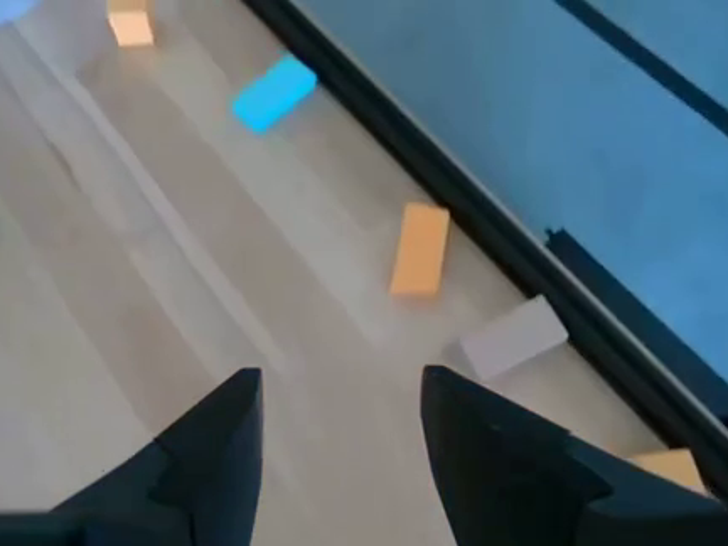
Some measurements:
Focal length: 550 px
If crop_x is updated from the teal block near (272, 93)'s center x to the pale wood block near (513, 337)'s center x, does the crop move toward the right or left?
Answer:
right
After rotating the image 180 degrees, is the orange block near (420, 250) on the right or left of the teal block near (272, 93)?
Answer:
left
